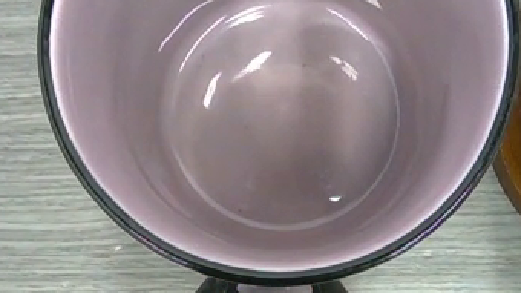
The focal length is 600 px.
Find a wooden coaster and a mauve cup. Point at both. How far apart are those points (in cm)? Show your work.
Wooden coaster: at (517, 172), depth ~ 19.5 cm
Mauve cup: at (279, 26), depth ~ 15.5 cm
Difference across the image ~ 8.5 cm
Depth difference = 19.5 - 15.5 = 4.0 cm
Distance = sqrt(difference across the image**2 + depth difference**2) = sqrt(8.5**2 + 4.0**2) = 9.4 cm
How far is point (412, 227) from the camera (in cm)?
10.5
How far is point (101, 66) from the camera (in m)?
0.122
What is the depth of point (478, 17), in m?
0.115
